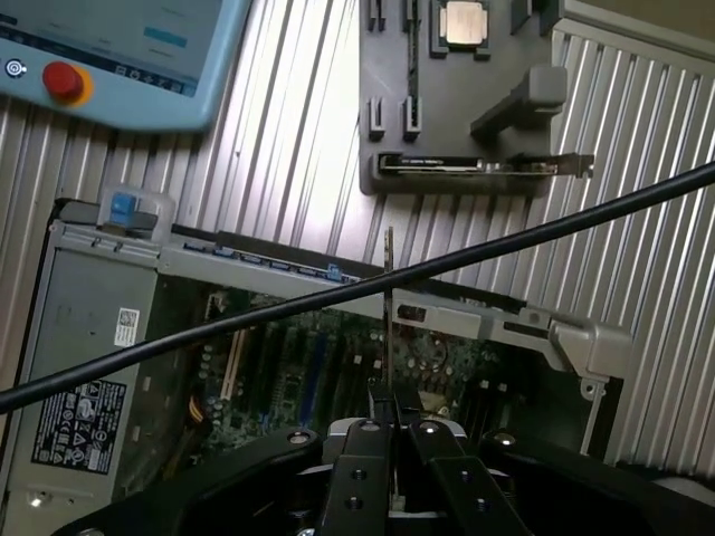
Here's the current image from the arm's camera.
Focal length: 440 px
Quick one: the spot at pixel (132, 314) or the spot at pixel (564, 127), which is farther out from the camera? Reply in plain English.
The spot at pixel (564, 127) is farther.
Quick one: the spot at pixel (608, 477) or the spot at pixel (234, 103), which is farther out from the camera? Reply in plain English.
The spot at pixel (234, 103) is farther.
